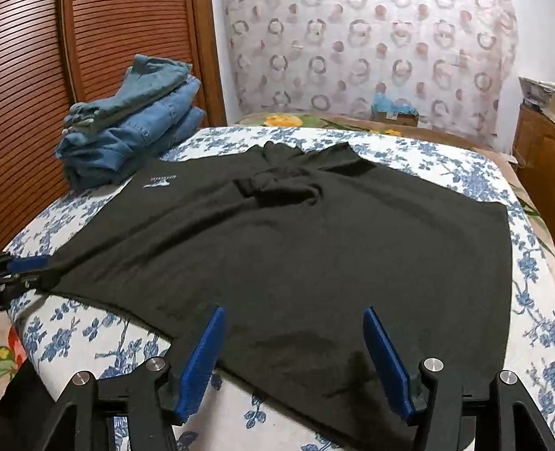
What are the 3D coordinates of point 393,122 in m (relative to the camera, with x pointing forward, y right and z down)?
(1.646, 0.748, -0.687)

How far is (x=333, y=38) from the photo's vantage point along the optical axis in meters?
1.68

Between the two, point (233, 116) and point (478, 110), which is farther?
point (233, 116)

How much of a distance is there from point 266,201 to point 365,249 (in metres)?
0.11

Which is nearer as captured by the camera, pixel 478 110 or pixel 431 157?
pixel 431 157

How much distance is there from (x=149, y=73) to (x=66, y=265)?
0.41 metres

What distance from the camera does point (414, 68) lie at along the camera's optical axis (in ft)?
5.18

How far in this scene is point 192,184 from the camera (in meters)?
0.32

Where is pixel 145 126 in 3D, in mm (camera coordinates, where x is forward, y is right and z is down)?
(385, -207, -157)

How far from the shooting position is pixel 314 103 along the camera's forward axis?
203.8 centimetres

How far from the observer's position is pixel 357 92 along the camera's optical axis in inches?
72.97

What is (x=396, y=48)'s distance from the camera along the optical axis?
154.7cm

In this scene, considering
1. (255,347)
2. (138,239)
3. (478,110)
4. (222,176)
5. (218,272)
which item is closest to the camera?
(255,347)

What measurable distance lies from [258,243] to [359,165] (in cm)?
15.4

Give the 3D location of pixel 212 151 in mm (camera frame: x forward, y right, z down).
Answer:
(415, -101, -115)

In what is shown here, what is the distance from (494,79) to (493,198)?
6.315 ft

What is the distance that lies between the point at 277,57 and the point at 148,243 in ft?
7.12

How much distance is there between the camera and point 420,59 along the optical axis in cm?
152.1

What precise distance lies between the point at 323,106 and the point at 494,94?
1.32m

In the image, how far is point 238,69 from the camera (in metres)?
2.10

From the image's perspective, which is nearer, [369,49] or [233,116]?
[369,49]

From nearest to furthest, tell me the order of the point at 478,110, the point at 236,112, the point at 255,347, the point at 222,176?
1. the point at 255,347
2. the point at 222,176
3. the point at 478,110
4. the point at 236,112

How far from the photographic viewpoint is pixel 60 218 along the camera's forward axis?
318mm
